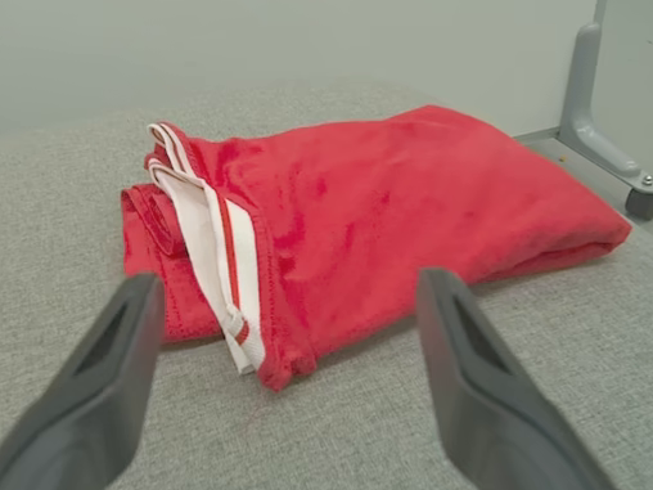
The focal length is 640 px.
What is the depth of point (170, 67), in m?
0.803
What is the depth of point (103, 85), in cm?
79.1
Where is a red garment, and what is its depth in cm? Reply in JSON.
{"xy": [287, 226], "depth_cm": 27.7}
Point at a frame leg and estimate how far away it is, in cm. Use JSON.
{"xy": [579, 130], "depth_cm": 104.2}
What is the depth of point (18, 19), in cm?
72.3
